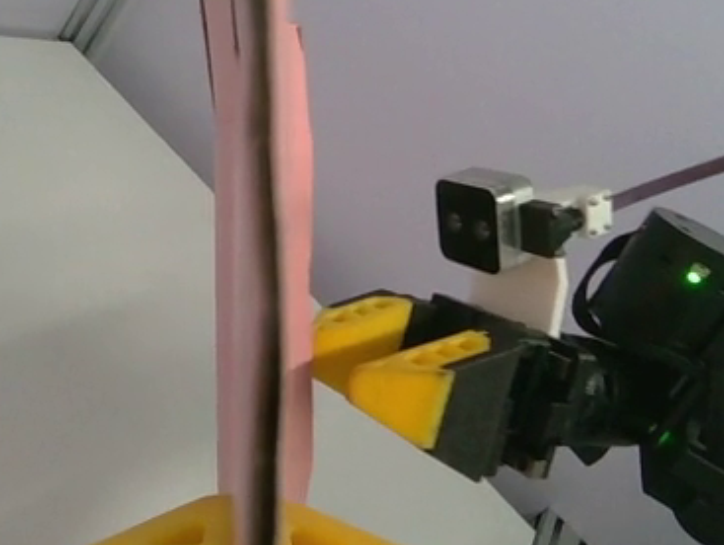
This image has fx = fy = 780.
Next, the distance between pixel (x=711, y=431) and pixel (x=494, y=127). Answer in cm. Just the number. 44.1
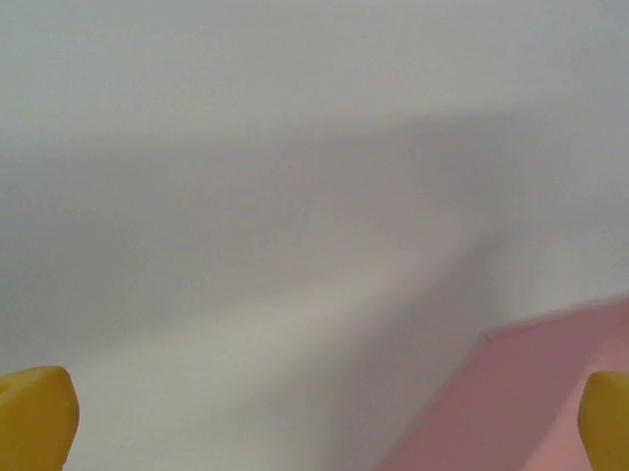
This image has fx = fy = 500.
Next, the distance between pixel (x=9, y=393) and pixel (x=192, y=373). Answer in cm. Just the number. 16.1
